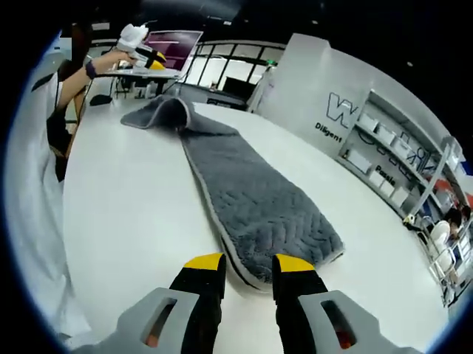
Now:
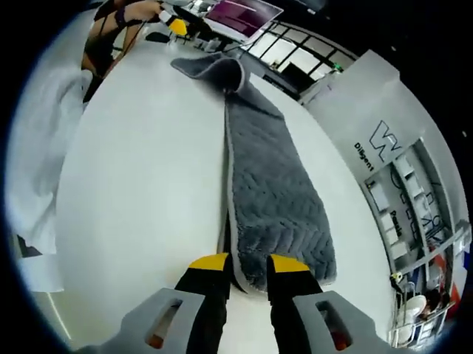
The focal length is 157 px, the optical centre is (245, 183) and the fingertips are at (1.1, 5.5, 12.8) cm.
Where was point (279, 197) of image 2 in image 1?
[260, 201]
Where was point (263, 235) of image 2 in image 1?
[256, 237]
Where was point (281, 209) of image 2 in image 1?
[264, 210]
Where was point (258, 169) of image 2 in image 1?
[232, 186]
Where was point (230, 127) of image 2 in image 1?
[194, 160]
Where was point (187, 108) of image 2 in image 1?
[149, 157]
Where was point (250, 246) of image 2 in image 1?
[248, 251]
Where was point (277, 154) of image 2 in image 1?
[244, 166]
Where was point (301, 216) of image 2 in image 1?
[286, 209]
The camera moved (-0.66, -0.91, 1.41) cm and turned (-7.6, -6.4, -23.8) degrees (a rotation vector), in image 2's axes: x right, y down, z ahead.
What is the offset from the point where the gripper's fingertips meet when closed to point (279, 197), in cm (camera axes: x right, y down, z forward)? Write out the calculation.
In image 1: (260, 201)
Lens distortion: small
Without the rotation = (260, 201) rotated by (7.6, 6.4, 23.8) degrees = (273, 189)
Disparity in y = 189 − 197 = -8 px, too small to triangulate
Depth ≈ 18.7 cm
Right of the camera ≈ 4.2 cm
Down from the camera ≈ 1.6 cm
From the fingertips = (right, down, depth) − fingertips = (4.2, 1.6, 18.7) − (1.1, 5.5, 12.8) = (3.1, -3.9, 5.9) cm
If I closed now, would that point be between the fingertips? no
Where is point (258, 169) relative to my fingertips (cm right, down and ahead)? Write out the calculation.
In image 1: (232, 186)
Lens distortion: small
Without the rotation = (232, 186) rotated by (7.6, 6.4, 23.8) degrees = (253, 164)
Disparity in x = 253 − 258 = -5 px, too small to triangulate
Depth ≈ 19.9 cm
Right of the camera = (x − centre x) × depth ÷ focal length = (258 − 245) × 19.9 ÷ 157 = 1.6 cm
Down from the camera = (y − centre y) × depth ÷ focal length = (169 − 183) × 19.9 ÷ 157 = -1.8 cm
From the fingertips = (right, down, depth) − fingertips = (1.6, -1.8, 19.9) − (1.1, 5.5, 12.8) = (0.5, -7.3, 7.1) cm
If I closed now, would that point be between the fingertips? no
